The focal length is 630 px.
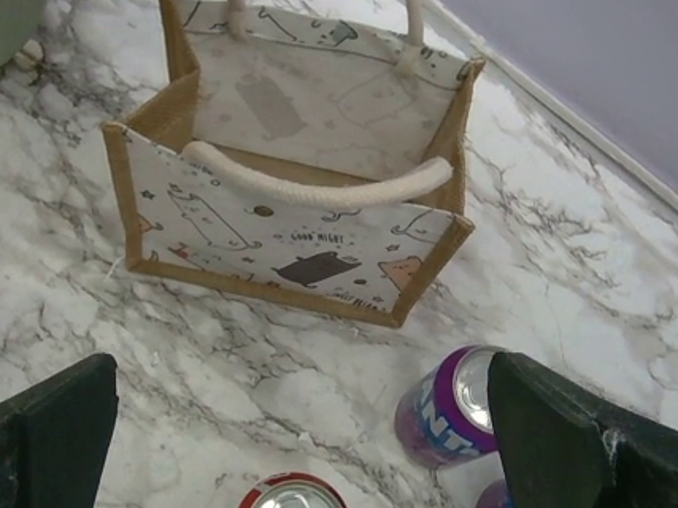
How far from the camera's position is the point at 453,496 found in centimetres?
44.6

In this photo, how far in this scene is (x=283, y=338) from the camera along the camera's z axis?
47.5cm

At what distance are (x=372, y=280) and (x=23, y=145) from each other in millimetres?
305

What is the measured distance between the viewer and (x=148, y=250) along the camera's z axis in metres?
0.467

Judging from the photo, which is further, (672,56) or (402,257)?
(672,56)

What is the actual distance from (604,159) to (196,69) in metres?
0.419

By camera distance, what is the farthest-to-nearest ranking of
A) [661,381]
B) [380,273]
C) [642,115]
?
[642,115]
[661,381]
[380,273]

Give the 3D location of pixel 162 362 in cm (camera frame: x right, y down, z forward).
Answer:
(-12.8, 7.9, 45.0)

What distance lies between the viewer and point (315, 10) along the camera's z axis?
63.2 centimetres

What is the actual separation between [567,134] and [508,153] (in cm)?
7.3

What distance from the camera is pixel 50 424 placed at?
0.109 metres

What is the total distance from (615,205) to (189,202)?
16.16 inches

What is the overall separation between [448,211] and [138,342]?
0.245m

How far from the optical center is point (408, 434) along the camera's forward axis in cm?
42.7

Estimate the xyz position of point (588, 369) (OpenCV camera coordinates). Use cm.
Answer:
(20.6, 9.5, 51.2)

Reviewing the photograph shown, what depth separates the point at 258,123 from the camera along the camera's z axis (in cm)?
50.9

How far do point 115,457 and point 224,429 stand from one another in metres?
0.076

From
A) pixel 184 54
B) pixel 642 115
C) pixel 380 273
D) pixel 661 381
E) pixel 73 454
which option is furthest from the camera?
pixel 642 115

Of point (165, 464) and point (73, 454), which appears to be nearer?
point (73, 454)

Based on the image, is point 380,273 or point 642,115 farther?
point 642,115

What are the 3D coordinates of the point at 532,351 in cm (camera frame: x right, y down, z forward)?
(15.9, 8.0, 51.0)

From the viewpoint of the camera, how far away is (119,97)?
544 millimetres

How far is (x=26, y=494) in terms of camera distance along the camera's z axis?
99mm
